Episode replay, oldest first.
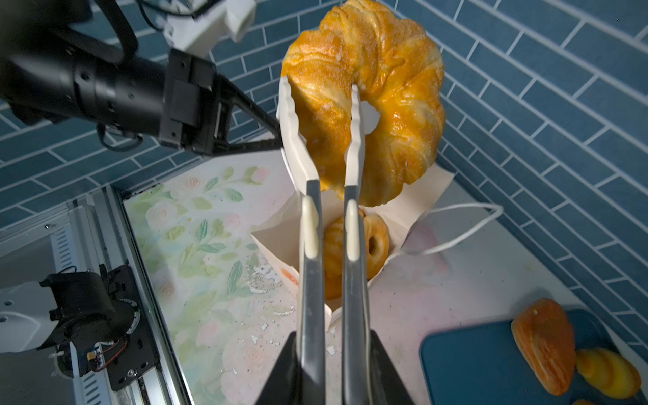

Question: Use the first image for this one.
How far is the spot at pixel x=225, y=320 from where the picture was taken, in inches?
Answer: 17.2 inches

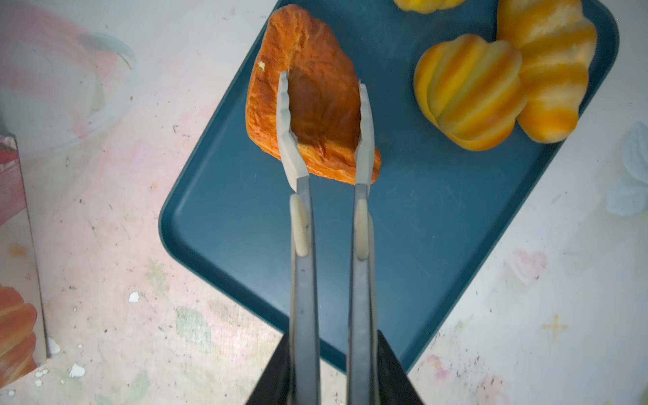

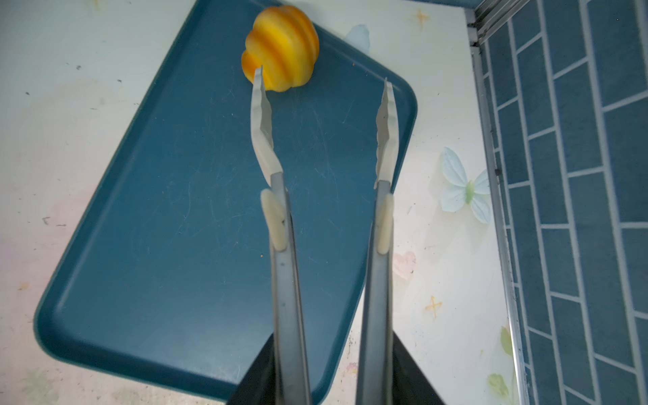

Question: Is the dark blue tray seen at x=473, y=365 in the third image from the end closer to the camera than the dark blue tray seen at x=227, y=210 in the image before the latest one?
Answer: no

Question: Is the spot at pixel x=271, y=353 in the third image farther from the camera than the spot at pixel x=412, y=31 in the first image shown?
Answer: no

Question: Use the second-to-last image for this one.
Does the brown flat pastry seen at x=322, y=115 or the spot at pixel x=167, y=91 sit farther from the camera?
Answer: the spot at pixel x=167, y=91

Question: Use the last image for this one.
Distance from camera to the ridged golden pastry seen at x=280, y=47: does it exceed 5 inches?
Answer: yes

